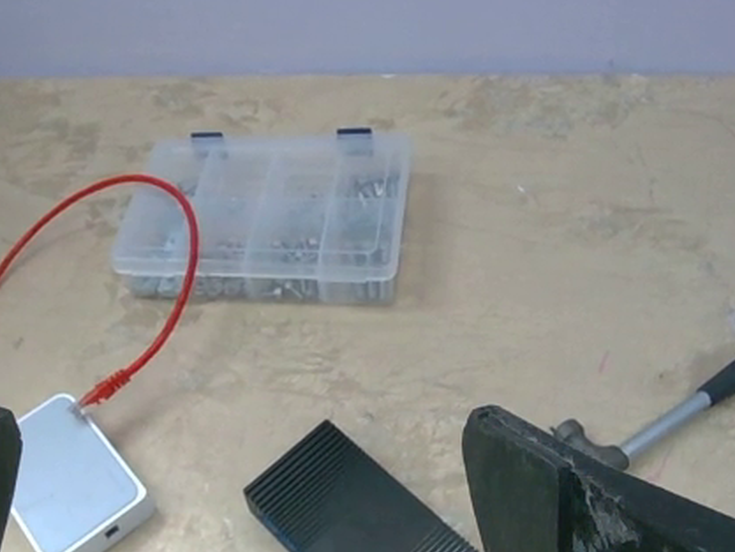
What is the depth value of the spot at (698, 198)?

approx. 576 millimeters

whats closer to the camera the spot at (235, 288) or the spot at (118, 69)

the spot at (235, 288)

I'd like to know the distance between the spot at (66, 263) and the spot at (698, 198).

approx. 466 millimeters

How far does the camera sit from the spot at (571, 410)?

approx. 468 millimeters

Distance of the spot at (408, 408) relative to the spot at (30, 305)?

approx. 297 millimeters

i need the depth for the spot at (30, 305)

approx. 554 millimeters

